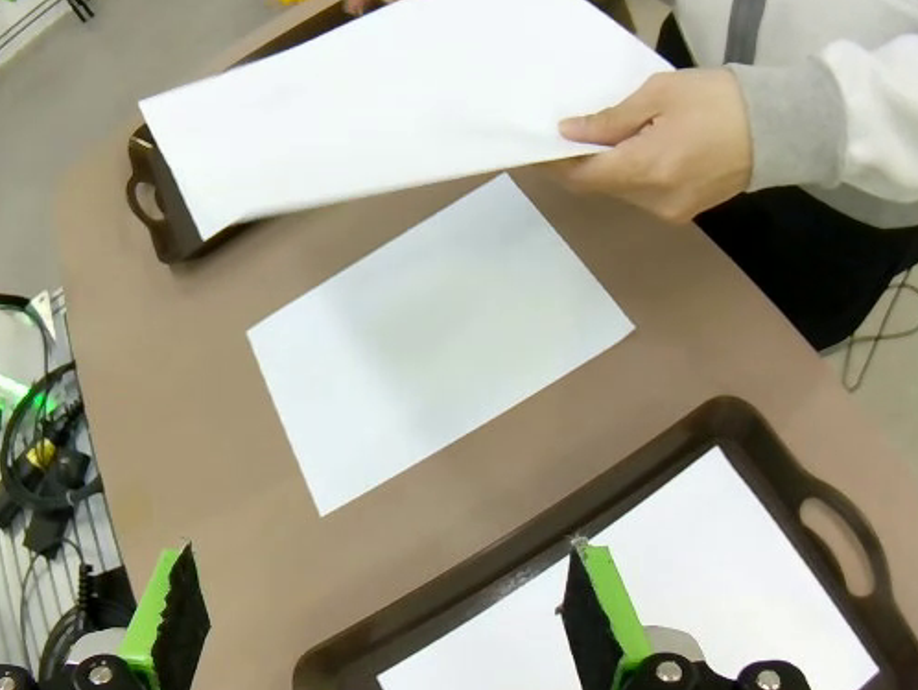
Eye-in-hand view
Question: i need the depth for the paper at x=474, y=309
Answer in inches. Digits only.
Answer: 22.2

